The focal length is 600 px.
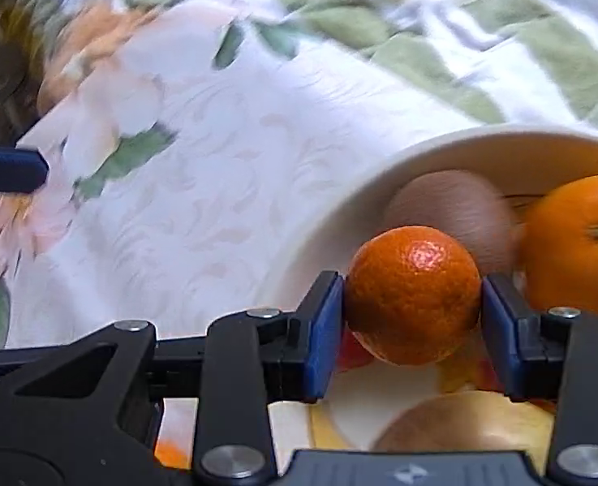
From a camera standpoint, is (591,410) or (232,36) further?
(232,36)

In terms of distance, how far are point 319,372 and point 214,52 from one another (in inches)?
11.34

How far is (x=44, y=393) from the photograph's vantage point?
0.079 metres

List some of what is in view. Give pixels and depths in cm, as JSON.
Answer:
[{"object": "small mandarin", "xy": [415, 294], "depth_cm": 12.8}]

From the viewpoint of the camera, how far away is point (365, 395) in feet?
0.748

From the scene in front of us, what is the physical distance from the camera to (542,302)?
0.636 ft

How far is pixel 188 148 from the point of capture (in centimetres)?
32.3

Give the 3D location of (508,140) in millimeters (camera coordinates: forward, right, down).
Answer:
(223, 81, -39)

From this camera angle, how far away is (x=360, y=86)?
31.3 centimetres

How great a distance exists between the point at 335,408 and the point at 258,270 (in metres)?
0.076

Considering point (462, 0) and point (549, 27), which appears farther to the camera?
point (462, 0)

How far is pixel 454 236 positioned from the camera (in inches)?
7.99

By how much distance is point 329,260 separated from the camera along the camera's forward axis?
238 mm

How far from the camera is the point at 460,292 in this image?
0.129 m

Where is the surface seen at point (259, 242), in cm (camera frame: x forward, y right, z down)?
(28.2, -1.8, 0.0)

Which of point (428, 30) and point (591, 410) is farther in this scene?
point (428, 30)

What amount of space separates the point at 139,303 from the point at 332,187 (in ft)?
0.361

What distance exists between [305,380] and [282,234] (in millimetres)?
180
